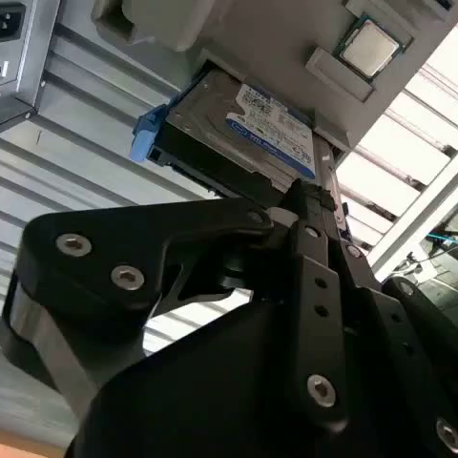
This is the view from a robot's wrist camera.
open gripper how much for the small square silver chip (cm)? approximately 3 cm
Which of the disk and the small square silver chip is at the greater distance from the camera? the small square silver chip
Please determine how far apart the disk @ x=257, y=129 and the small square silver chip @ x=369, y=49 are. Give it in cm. approximately 12 cm
